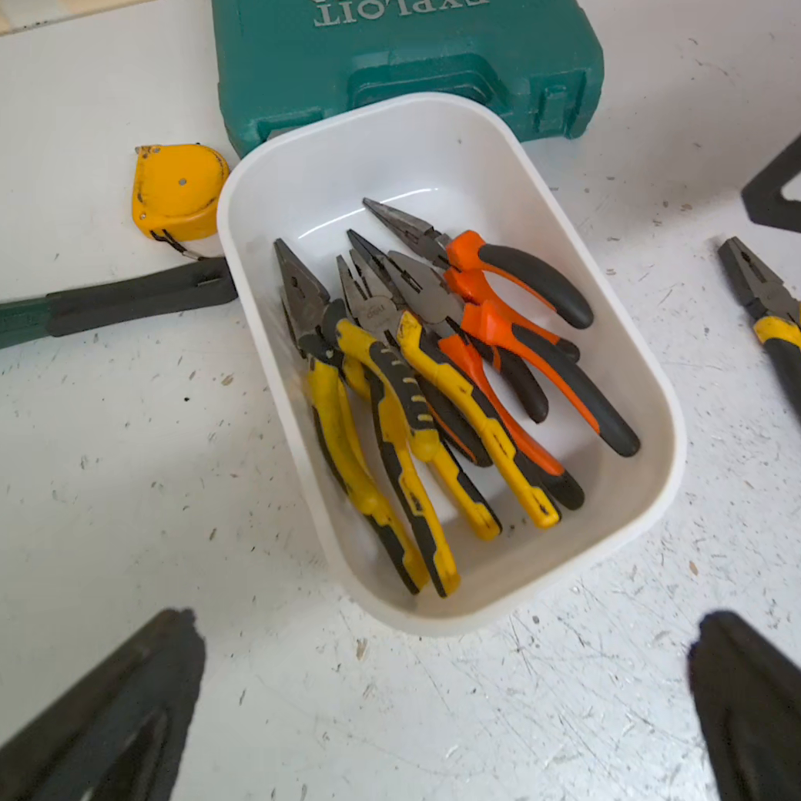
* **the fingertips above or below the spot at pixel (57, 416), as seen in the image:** below
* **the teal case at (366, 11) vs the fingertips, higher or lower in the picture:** higher
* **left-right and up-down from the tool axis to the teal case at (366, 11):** left 0.054 m; up 0.117 m
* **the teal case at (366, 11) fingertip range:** 0.355 m
